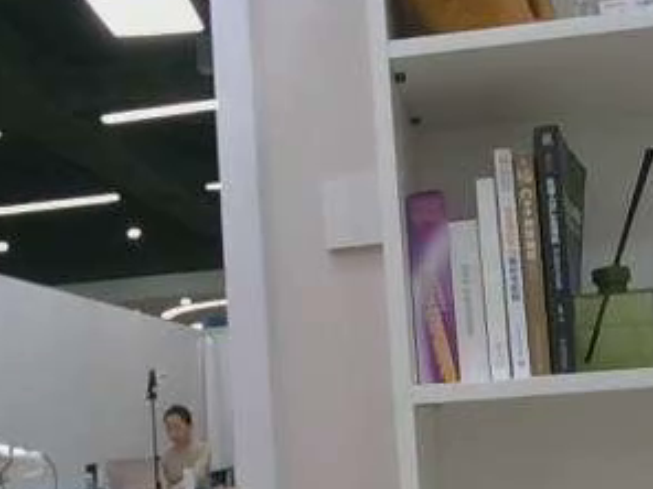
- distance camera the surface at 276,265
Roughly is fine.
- Estimated at 44 in.
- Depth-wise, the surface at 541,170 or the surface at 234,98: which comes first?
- The closer one is the surface at 541,170.
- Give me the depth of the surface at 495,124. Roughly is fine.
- It's about 42 in away.
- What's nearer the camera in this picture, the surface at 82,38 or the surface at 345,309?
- The surface at 345,309 is closer.
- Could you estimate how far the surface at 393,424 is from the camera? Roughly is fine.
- Approximately 41 in.
